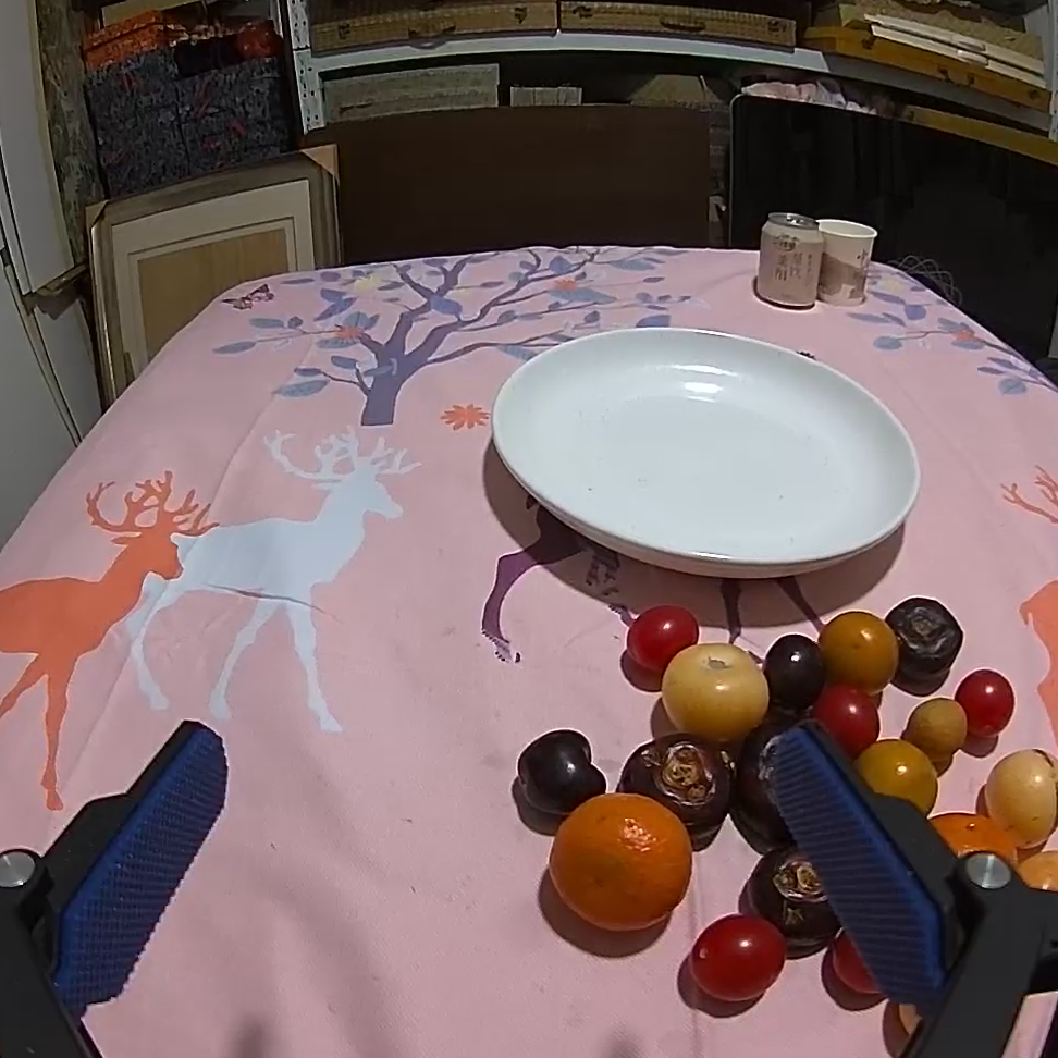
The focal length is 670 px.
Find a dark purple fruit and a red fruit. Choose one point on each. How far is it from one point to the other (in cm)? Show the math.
Dark purple fruit: at (558, 776), depth ≈ 22.3 cm
Red fruit: at (848, 717), depth ≈ 22.8 cm
Difference across the image ≈ 11.5 cm
Depth difference = 22.8 - 22.3 = 0.5 cm
Total distance = √(difference across the image² + depth difference²) = √(11.5² + 0.5²) = 11.5 cm
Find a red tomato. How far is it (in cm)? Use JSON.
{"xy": [739, 952], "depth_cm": 16.4}
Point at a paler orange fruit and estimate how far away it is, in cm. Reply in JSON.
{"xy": [618, 854], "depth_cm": 18.3}
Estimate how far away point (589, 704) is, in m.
0.272
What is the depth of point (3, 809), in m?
0.215
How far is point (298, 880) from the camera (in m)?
0.209
